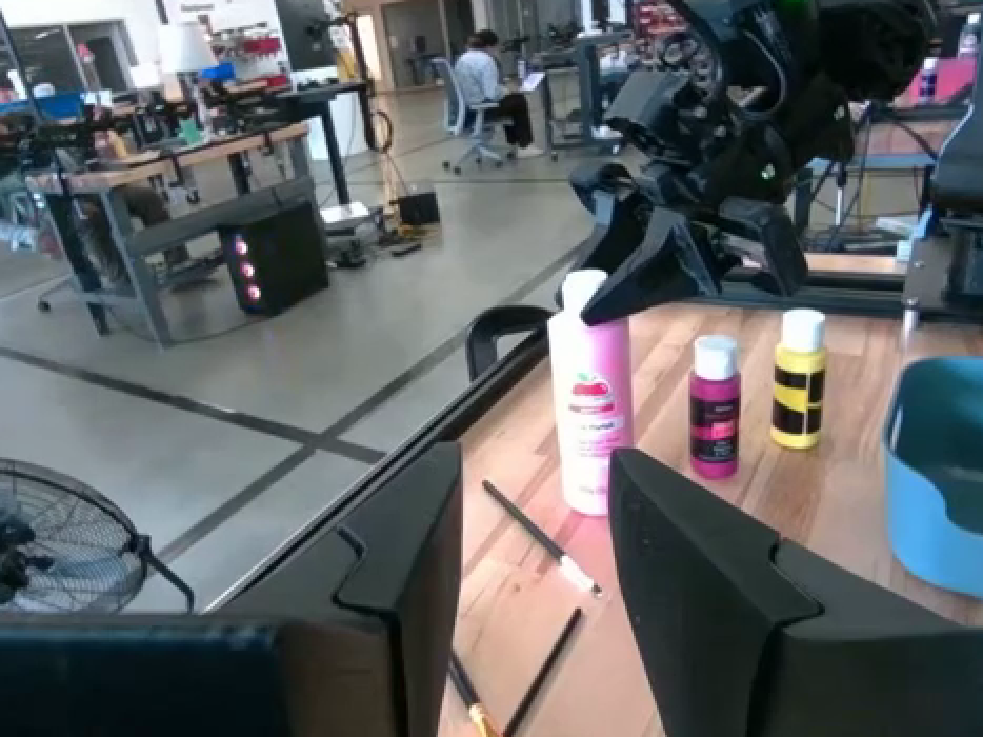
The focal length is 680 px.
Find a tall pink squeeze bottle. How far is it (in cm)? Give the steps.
Position in the image: (592, 415)
Edges: (551, 394), (629, 390)
Size in the image = sqrt((629 - 551)**2 + (394 - 390)**2) = 78 px
Real size ~ 4.8 cm
Distance = focal length * real size / size in the image = 680 * 4.8 / 78 = 41.8 cm
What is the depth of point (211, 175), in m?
3.768
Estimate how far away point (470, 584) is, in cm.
42.1
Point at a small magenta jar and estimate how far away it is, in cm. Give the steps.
Position in the image: (712, 407)
Edges: (714, 335), (714, 479)
Size in the image = 479 - 335 = 144 px
Real size ~ 10.3 cm
Distance = focal length * real size / size in the image = 680 * 10.3 / 144 = 48.6 cm
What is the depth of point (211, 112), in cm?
347.8
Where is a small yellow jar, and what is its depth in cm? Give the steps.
Position in the image: (798, 380)
Edges: (794, 447), (803, 310)
Size in the image = sqrt((803 - 794)**2 + (447 - 310)**2) = 137 px
Real size ~ 10.1 cm
Distance = focal length * real size / size in the image = 680 * 10.1 / 137 = 50.1 cm
